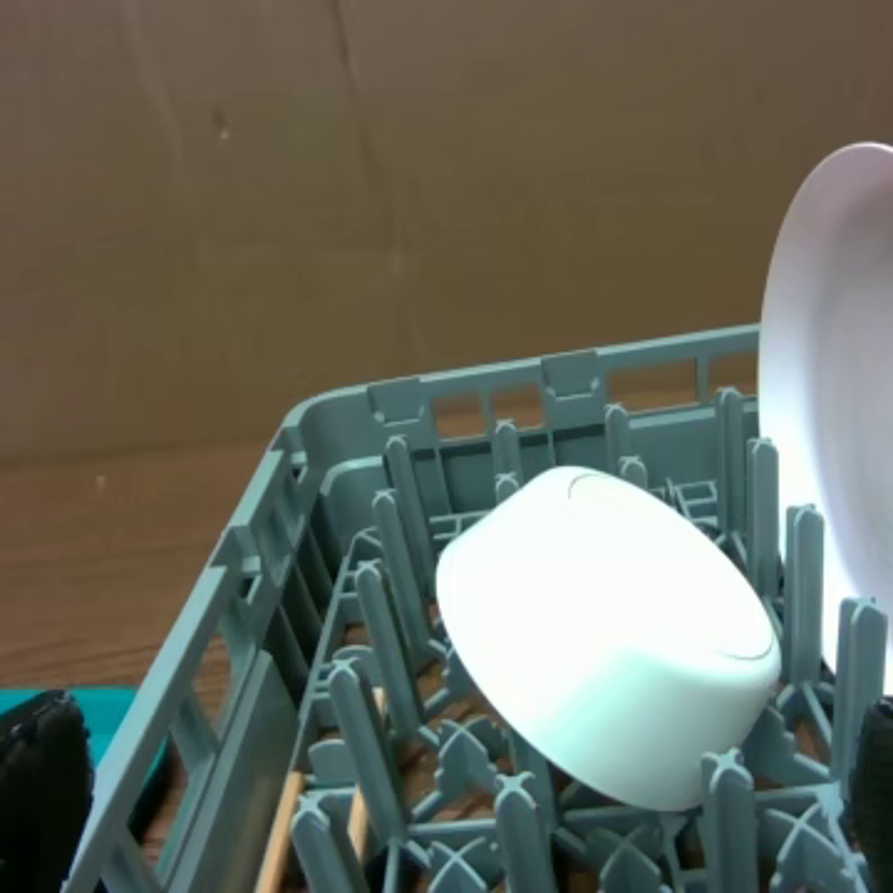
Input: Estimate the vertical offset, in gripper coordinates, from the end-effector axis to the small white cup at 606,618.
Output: It's 66 millimeters down in the gripper's frame.
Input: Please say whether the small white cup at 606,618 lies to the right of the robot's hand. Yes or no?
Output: Yes
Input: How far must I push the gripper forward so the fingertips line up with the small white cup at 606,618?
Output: 112 millimeters in the pointing direction.
